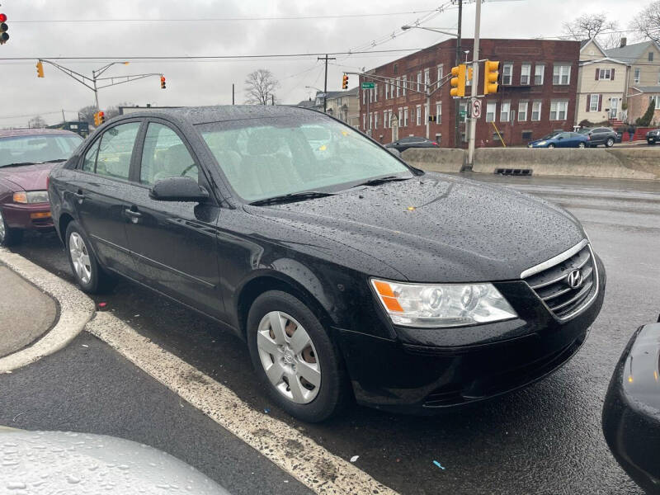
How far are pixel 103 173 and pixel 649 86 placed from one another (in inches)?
2843

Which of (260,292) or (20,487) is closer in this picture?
(20,487)

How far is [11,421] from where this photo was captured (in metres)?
2.95

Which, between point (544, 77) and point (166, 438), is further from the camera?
point (544, 77)

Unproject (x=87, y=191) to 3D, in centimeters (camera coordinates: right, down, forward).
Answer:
(-210, -48, 463)

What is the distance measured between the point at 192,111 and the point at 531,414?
118 inches

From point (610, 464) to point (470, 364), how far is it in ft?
2.86

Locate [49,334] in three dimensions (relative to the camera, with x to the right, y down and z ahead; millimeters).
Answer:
(-2182, 678, 4164)

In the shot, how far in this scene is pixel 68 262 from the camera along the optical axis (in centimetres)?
642

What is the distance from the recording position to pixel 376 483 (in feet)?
7.93

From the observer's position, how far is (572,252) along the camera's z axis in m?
2.75

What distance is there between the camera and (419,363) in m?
2.33

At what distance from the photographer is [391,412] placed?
2.52 metres

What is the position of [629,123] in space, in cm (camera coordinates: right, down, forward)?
(3065, -1273, 5478)

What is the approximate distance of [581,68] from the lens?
54938mm

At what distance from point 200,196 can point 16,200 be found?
4.74 m

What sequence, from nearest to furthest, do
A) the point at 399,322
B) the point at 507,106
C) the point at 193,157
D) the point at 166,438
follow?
the point at 399,322
the point at 166,438
the point at 193,157
the point at 507,106

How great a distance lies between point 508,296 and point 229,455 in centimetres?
154

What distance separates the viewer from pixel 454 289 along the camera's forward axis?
7.69 feet

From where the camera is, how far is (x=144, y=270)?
400 centimetres

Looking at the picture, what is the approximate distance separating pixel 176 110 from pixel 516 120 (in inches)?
1926

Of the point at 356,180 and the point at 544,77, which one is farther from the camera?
the point at 544,77

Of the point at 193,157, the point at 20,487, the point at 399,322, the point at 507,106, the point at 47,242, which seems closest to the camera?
the point at 20,487
